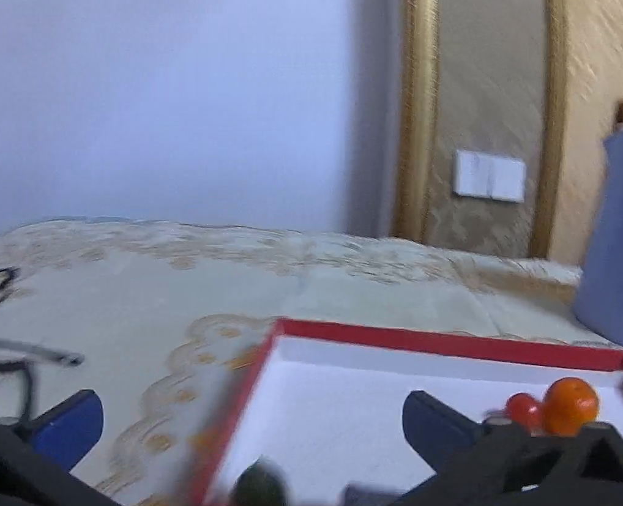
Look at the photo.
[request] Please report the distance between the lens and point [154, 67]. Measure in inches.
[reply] 34.2 inches
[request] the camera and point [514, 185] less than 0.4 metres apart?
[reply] No
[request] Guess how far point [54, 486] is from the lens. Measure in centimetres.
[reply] 6.2 centimetres
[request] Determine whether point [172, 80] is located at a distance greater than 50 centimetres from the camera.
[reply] Yes
